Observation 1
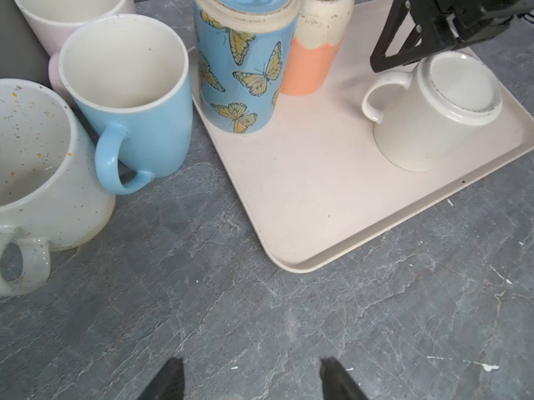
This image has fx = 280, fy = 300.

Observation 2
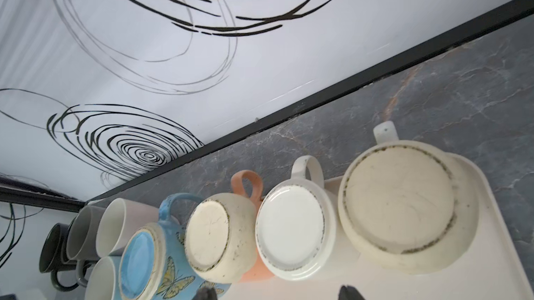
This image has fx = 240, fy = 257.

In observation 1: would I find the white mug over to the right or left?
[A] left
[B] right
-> [B] right
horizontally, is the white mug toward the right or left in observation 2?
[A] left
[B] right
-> [A] left
